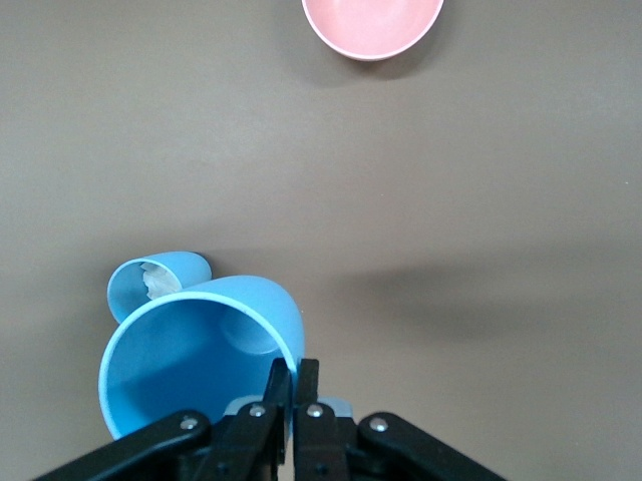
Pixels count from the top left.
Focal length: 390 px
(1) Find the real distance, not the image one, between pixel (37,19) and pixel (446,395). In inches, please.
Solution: 25.7 inches
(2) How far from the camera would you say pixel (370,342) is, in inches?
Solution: 18.5 inches
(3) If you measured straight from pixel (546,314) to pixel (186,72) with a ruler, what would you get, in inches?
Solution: 19.6 inches
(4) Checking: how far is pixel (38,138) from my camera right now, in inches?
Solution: 18.2 inches
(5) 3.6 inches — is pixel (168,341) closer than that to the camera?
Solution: no
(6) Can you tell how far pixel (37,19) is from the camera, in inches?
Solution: 17.4 inches
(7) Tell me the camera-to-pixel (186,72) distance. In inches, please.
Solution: 17.2 inches
